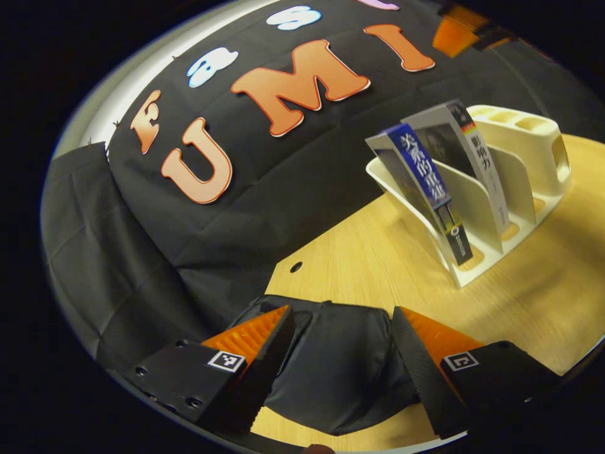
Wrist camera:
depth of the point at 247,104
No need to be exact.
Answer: 59 cm.
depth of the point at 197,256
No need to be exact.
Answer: 95 cm.
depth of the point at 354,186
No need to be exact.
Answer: 68 cm.
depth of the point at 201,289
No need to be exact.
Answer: 105 cm.
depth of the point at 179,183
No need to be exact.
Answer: 77 cm.
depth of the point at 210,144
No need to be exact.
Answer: 68 cm.
